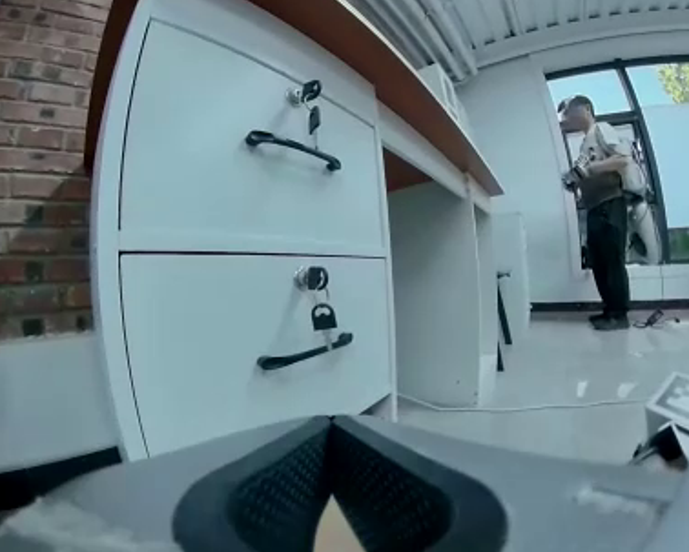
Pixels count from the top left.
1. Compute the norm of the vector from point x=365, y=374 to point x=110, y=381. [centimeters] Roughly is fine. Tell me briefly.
The 3D distance between point x=365, y=374 and point x=110, y=381 comes to 26 centimeters.
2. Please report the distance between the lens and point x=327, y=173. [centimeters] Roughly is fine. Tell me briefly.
The depth at point x=327, y=173 is 29 centimeters.
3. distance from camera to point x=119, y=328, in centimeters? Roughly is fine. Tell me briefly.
Point x=119, y=328 lies at roughly 13 centimeters from the camera.
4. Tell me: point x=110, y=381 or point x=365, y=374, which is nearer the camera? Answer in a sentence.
Checking point x=110, y=381 against point x=365, y=374, the one with less depth is point x=110, y=381.
